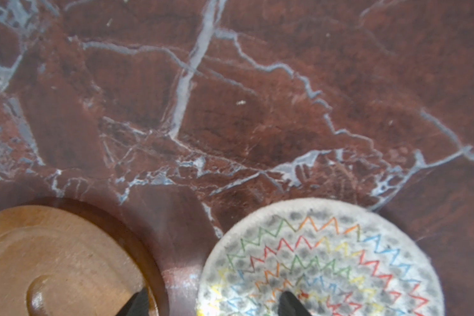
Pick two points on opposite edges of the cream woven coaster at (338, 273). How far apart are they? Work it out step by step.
Actual size: about 9.9 cm
Edge pixels: (199, 286), (440, 286)
Size in pixels = 440 - 199 = 241 px
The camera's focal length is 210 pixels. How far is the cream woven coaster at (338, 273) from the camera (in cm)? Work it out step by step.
Depth = focal length * actual size / size in pixels = 210 * 9.9 / 241 = 8.6 cm
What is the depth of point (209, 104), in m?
0.09
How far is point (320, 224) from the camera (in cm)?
8.6
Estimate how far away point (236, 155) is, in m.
0.09
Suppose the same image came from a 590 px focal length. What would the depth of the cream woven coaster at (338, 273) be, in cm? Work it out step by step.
Depth = focal length * actual size / size in pixels = 590 * 9.9 / 241 = 24.2 cm
